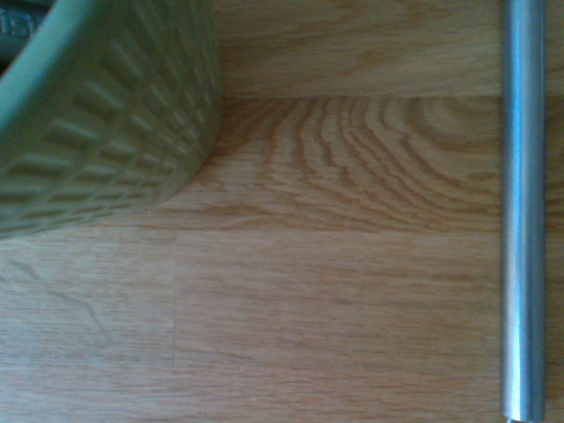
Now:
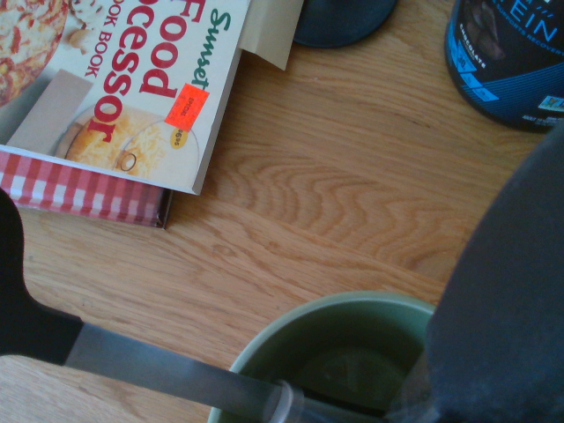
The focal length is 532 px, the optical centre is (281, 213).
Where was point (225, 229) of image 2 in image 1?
out of view
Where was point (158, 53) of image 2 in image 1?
out of view
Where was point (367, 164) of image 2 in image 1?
out of view
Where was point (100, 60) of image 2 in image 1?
out of view
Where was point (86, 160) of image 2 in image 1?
out of view
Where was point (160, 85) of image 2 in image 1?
out of view
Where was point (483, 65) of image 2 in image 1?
out of view
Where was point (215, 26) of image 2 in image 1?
out of view
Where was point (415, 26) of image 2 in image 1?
out of view
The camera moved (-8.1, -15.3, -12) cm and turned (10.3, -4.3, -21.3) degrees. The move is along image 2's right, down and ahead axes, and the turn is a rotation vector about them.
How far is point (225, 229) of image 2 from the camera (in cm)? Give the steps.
Same point in image 1: out of view, so can't triangulate
Depth by eye ≈ 36.7 cm
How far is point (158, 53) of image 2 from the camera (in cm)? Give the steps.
Same point in image 1: out of view, so can't triangulate
Depth by eye ≈ 36.6 cm
